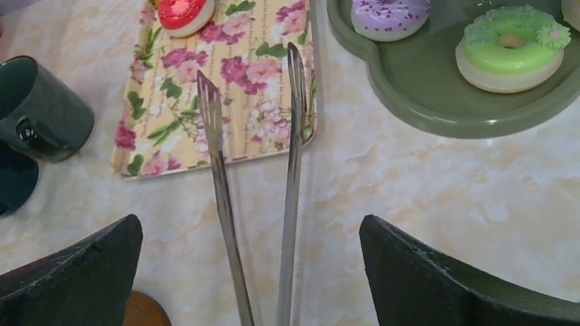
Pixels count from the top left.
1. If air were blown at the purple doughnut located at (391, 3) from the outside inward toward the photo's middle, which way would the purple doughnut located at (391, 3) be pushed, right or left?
left
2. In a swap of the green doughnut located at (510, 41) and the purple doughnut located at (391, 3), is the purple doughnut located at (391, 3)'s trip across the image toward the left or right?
right
